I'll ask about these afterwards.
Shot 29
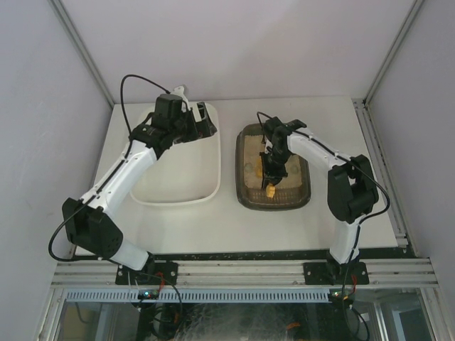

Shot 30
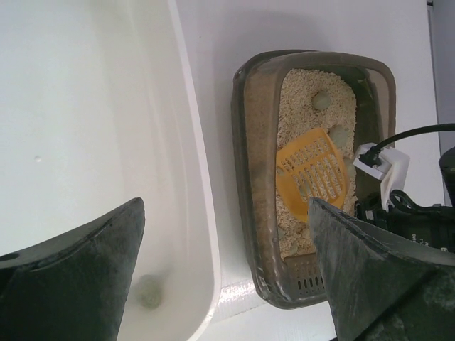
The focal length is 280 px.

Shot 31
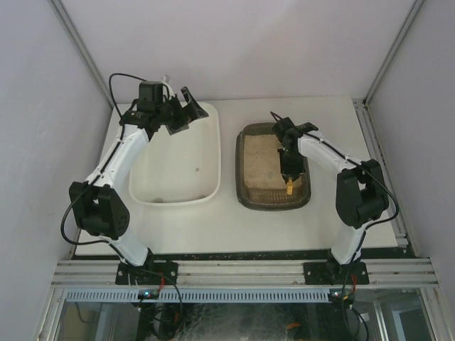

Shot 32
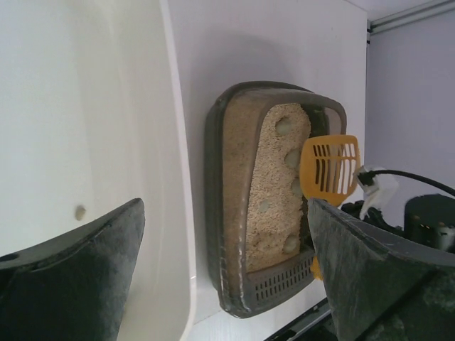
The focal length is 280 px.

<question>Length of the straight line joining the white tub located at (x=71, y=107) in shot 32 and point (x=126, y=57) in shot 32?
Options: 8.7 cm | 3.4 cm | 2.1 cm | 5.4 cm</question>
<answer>8.7 cm</answer>
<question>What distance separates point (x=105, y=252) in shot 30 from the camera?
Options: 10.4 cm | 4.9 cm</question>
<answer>10.4 cm</answer>
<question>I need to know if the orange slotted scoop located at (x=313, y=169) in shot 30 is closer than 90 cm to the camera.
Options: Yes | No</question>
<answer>Yes</answer>
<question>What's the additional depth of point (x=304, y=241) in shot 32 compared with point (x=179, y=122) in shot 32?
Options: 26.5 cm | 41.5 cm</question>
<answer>26.5 cm</answer>
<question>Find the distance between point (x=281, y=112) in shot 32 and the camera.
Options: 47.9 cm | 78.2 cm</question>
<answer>47.9 cm</answer>
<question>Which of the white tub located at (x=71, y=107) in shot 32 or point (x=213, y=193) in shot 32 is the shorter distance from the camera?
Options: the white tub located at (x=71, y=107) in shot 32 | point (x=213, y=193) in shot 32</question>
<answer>the white tub located at (x=71, y=107) in shot 32</answer>
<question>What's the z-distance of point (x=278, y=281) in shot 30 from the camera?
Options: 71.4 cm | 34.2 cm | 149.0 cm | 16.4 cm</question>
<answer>34.2 cm</answer>
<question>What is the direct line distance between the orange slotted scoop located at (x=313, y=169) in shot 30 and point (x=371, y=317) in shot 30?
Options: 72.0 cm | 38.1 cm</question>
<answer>38.1 cm</answer>
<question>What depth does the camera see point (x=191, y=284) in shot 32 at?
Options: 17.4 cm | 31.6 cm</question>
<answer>31.6 cm</answer>
